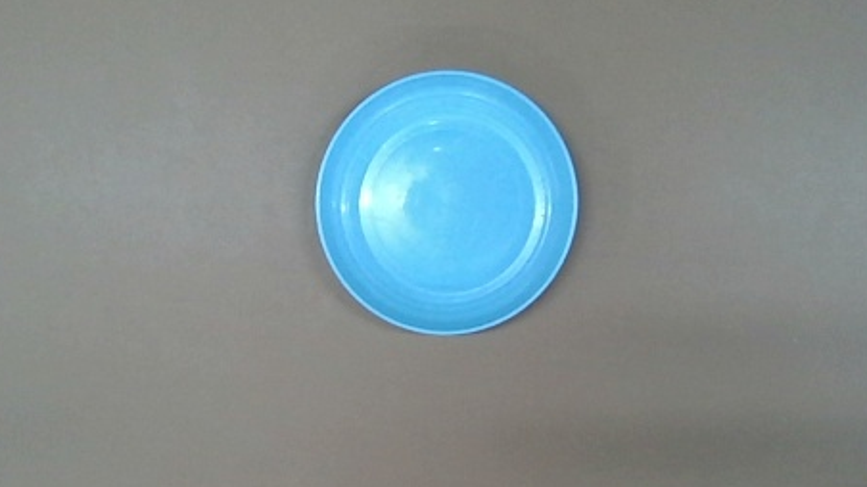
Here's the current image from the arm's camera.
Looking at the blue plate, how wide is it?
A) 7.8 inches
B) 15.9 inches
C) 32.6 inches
A)
